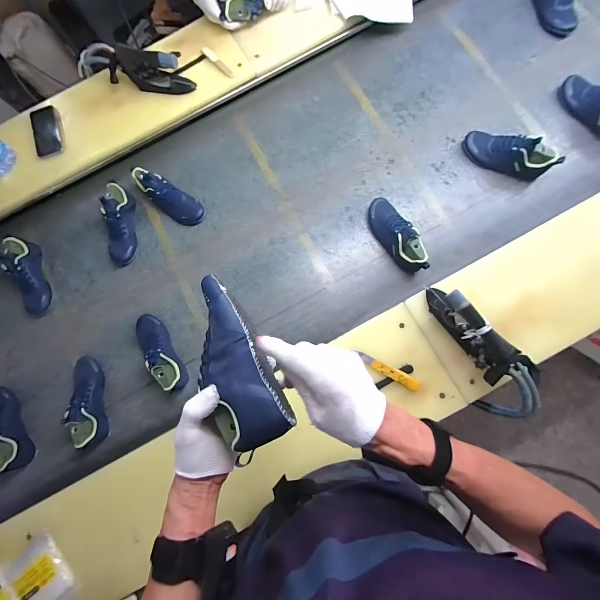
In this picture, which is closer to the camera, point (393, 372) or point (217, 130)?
point (393, 372)

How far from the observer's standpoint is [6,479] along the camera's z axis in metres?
0.737

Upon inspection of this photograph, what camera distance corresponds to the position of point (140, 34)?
162.7 cm

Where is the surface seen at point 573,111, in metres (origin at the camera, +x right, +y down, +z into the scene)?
(0.796, -0.549, 0.846)

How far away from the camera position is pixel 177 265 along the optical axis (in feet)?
2.710

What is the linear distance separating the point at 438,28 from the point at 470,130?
37.9cm

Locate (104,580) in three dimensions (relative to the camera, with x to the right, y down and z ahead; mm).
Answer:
(-425, 610, 632)

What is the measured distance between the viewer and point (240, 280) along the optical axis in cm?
81.0

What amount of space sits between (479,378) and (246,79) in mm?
1033

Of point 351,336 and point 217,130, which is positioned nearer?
point 351,336

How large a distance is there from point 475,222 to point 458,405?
1.546ft

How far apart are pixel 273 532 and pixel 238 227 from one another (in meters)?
0.688

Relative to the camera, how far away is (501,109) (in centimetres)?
83.5

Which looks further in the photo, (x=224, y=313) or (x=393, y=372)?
(x=393, y=372)

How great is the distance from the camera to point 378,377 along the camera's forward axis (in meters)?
0.682

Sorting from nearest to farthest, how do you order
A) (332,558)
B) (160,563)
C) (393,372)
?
(332,558) < (160,563) < (393,372)

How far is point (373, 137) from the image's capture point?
85.1 centimetres

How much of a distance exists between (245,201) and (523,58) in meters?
0.989

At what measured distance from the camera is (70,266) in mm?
839

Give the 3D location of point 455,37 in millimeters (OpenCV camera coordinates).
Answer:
(482, -814, 901)

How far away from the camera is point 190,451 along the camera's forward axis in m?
0.325

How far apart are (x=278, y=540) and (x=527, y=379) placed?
564mm

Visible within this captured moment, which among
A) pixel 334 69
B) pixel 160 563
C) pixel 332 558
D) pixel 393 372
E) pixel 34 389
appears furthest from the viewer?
pixel 334 69
